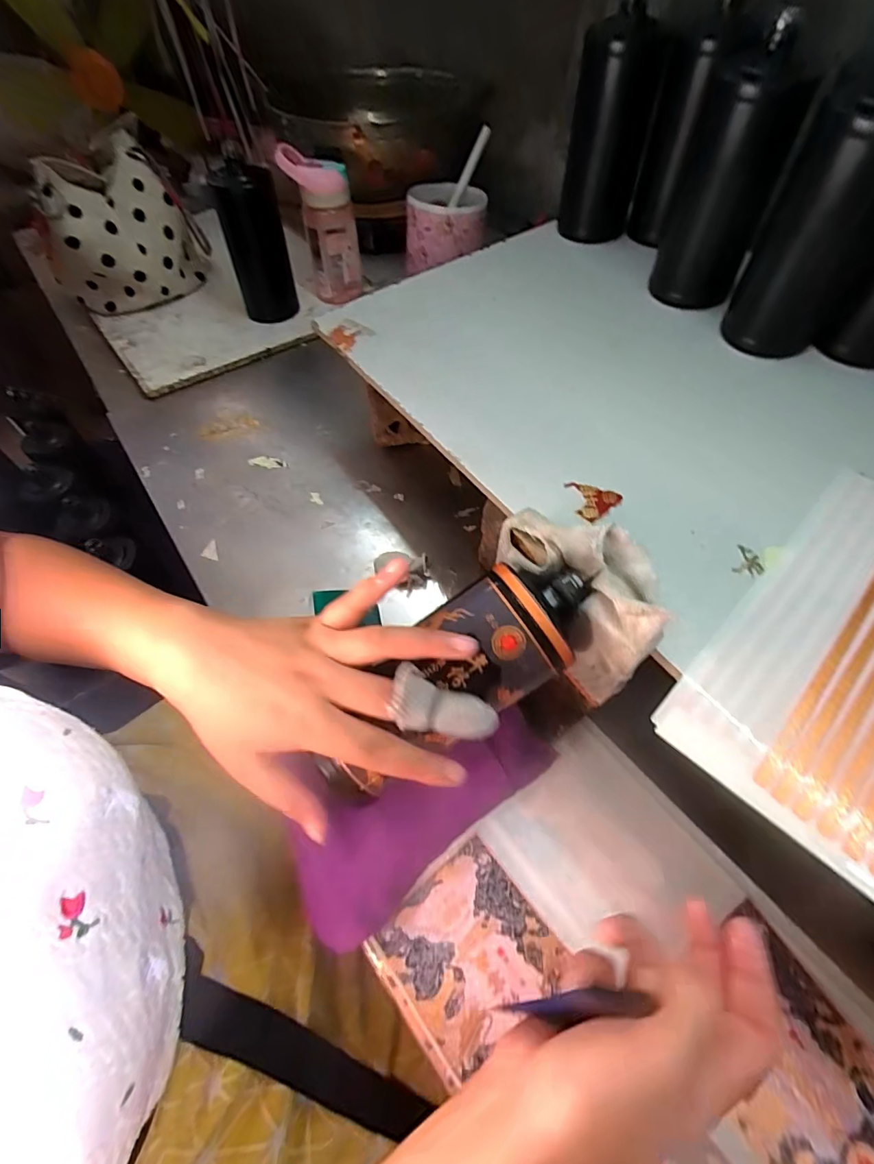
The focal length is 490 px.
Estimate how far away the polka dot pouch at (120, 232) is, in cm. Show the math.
Edges: (103, 133), (169, 303)
Real span ≈ 25.8 cm
Span in pixels = √((169 - 103)² + (303 - 133)²) = 182 px
Distance = focal length · real span / span in pixels = 490 · 25.8 / 182 = 69.5 cm
